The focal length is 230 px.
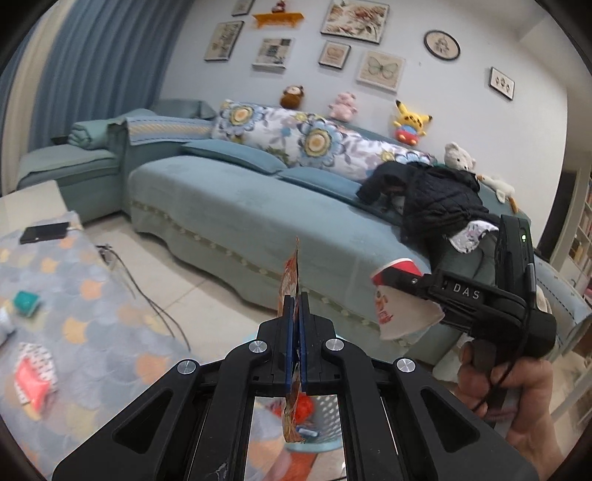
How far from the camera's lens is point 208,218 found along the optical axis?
835mm

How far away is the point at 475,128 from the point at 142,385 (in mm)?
1871

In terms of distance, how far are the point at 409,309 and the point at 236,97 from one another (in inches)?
77.05

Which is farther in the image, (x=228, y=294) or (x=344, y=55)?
(x=344, y=55)

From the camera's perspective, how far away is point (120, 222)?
110.7 cm

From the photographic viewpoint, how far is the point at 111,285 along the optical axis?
0.290 m

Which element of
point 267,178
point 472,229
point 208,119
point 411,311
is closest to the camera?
point 411,311

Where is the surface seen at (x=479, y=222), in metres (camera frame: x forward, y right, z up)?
(0.545, 0.580, 0.070)

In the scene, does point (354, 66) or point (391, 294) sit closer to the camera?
point (391, 294)

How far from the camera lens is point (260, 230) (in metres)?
0.767

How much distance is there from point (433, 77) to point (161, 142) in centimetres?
179.2

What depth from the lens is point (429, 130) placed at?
115.7cm

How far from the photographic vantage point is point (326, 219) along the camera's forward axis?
793 mm

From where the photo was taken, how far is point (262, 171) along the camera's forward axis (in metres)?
1.083

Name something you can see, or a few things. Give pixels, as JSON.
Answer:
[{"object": "wrapper", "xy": [290, 281]}]

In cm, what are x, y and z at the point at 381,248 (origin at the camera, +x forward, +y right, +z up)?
(71.8, 28.3, -1.1)

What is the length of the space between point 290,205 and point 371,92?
1.101m

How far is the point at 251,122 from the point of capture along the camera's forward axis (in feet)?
4.109
